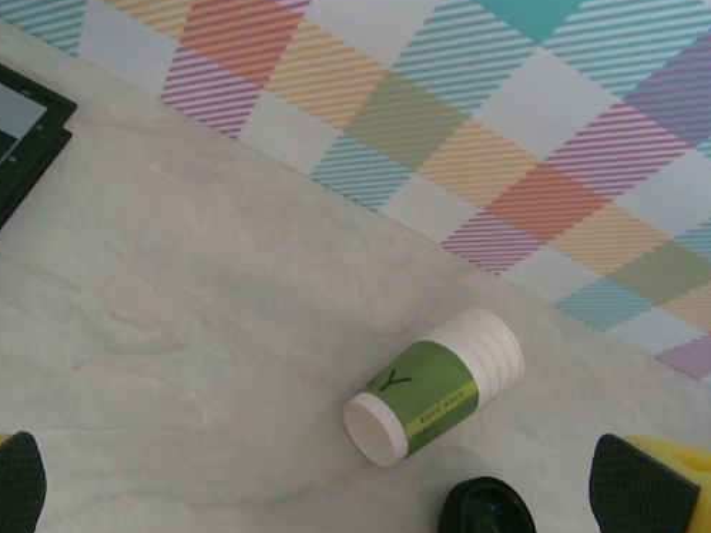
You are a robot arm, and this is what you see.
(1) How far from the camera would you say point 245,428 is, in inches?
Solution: 17.7 in.
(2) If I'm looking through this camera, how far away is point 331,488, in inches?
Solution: 18.3 in.
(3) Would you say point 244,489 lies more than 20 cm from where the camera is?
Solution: Yes.
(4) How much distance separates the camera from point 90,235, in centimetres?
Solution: 45.5 cm.
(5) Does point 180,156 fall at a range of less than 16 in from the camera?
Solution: No.
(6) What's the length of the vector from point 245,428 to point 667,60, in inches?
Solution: 17.5 in.
